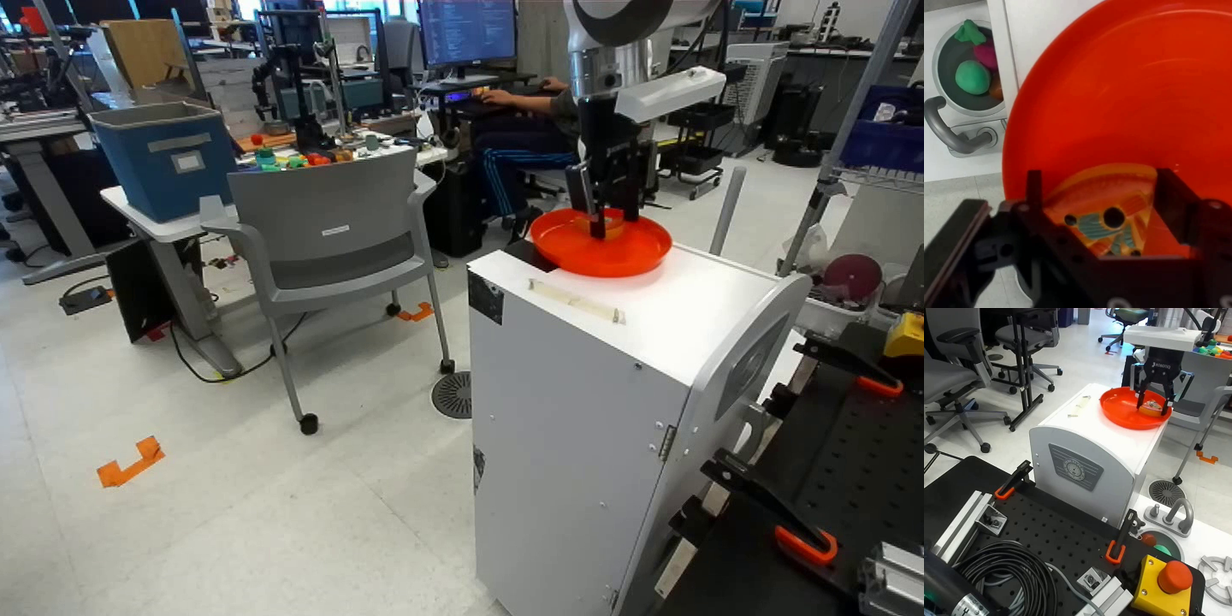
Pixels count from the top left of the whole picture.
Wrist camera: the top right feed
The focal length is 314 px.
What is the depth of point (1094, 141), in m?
0.179
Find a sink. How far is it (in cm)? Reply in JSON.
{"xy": [947, 64], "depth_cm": 57.4}
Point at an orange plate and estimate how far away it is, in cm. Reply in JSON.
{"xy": [1157, 94], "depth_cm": 16.6}
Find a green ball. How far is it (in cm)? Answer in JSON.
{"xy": [972, 77], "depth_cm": 57.5}
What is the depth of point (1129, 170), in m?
0.170
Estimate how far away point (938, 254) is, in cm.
9.5
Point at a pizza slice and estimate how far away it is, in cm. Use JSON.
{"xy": [1107, 201], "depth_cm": 16.8}
